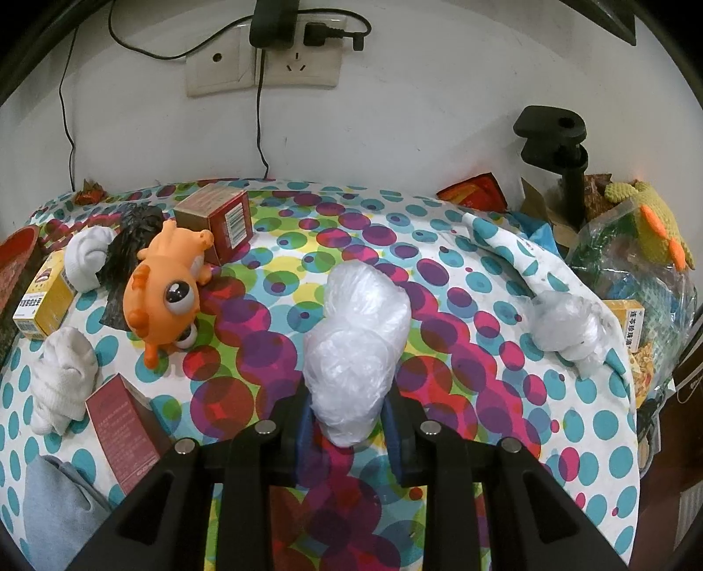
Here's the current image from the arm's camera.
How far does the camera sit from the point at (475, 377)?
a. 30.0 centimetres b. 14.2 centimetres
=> b.
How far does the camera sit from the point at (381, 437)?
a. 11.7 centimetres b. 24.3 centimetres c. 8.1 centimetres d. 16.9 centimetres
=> a.
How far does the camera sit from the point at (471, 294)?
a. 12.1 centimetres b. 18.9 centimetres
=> b.
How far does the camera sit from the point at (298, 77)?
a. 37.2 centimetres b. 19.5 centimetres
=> b.
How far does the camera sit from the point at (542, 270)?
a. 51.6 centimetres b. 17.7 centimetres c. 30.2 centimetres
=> b.
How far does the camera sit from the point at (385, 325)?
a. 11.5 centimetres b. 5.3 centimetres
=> a.
